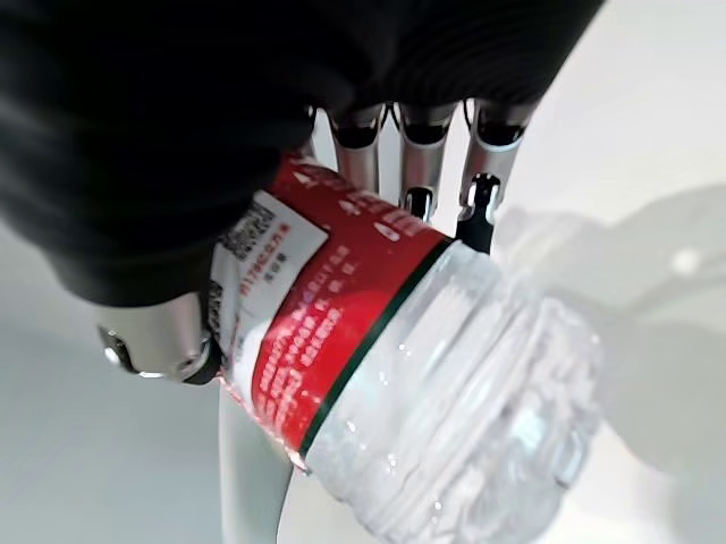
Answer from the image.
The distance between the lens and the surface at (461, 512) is 75 millimeters.
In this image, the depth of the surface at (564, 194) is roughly 253 millimeters.
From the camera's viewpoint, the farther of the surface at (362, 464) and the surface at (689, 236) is the surface at (689, 236).
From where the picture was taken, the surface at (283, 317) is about 77 millimeters away.
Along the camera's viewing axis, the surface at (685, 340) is 166 millimeters out.
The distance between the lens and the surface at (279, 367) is 79 millimeters.
